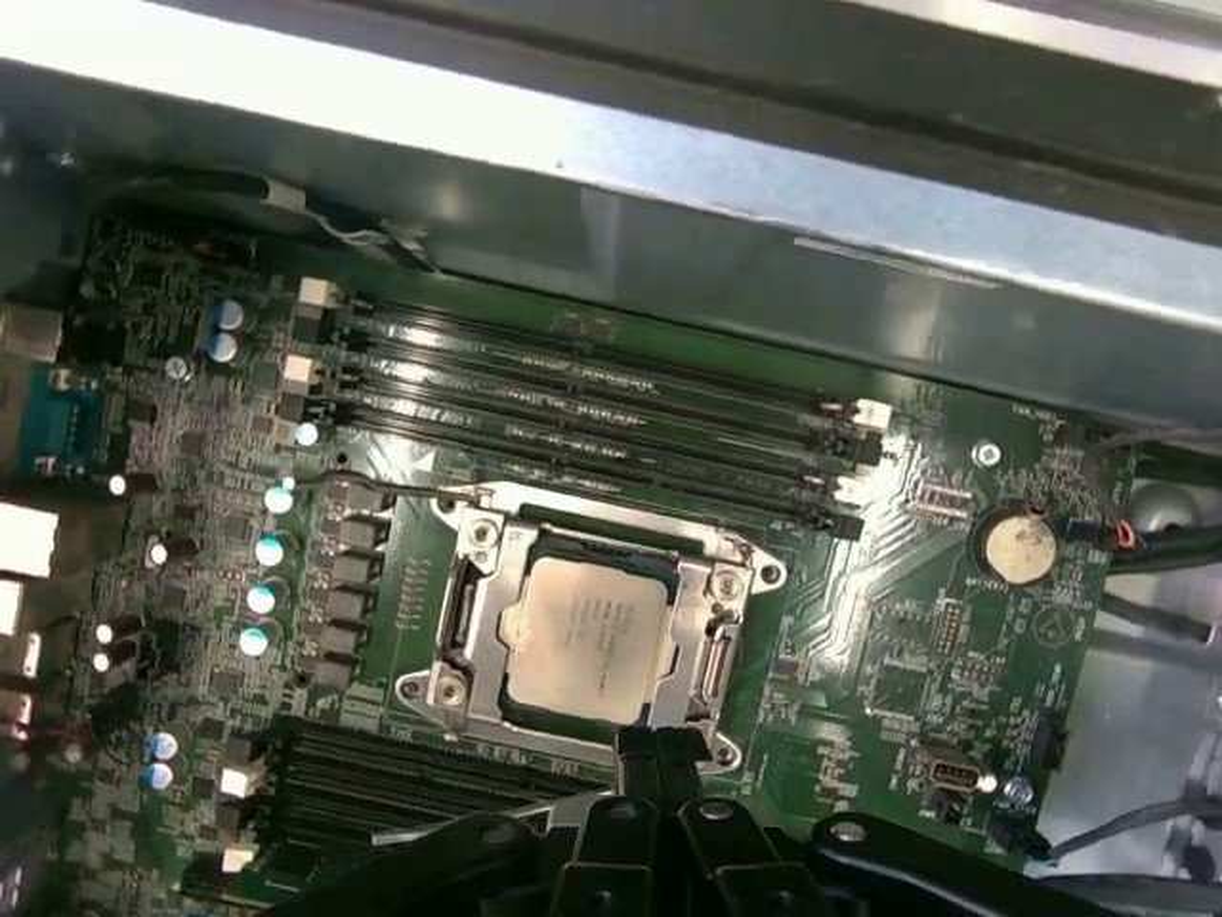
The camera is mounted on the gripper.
Please work out how wide the coin battery is. (Unit: centimetres)
2.2 centimetres
Find the distance between the coin battery and the camera.
(a) 21.2 centimetres (b) 12.2 centimetres
a
What's the range from the camera to the cpu?
(a) 12.0 centimetres (b) 21.2 centimetres
b
What's the camera depth reading for the motherboard socket?
(a) 37.2 centimetres (b) 64.9 centimetres (c) 21.3 centimetres (d) 113.3 centimetres
c
